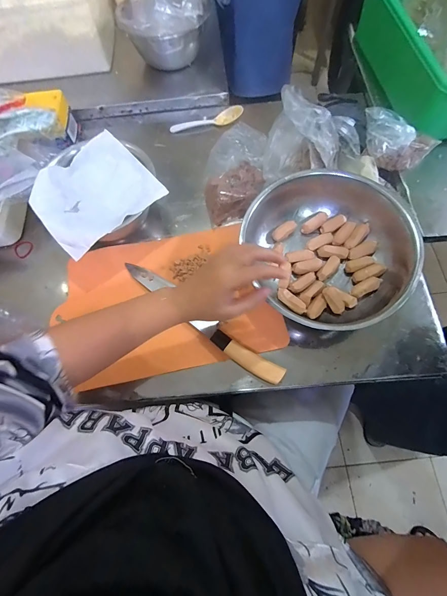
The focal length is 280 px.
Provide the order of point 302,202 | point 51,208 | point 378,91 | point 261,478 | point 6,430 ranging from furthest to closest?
point 378,91 > point 302,202 > point 51,208 > point 261,478 > point 6,430

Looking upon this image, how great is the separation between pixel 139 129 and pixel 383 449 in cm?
123.2

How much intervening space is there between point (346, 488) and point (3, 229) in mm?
1228

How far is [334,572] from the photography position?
20.5 cm

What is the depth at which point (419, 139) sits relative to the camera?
50.0 cm

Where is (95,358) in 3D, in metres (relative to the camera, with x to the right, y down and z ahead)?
(-0.152, 0.071, 0.338)

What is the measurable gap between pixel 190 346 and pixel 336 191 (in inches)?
14.43

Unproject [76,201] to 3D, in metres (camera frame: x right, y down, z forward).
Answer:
(-0.239, -0.157, 0.463)

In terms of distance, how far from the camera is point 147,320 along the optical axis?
327 mm

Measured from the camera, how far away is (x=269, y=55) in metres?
0.929

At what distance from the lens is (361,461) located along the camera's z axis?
1.042 meters

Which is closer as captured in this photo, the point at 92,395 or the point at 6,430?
the point at 6,430

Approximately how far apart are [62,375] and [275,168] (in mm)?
451

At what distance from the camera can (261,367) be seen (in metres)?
0.428

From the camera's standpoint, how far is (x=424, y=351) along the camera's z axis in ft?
1.449

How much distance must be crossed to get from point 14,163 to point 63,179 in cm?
8.0

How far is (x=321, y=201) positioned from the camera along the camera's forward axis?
0.506 meters

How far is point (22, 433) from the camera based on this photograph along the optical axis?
0.250 metres

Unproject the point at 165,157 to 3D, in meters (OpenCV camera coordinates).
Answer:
(-0.121, -0.295, 0.598)

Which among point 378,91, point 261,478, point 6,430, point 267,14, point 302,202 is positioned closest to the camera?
point 6,430

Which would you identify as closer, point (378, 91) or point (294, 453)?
point (294, 453)

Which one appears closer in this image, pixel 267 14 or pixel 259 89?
pixel 267 14

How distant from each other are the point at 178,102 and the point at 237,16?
471 mm
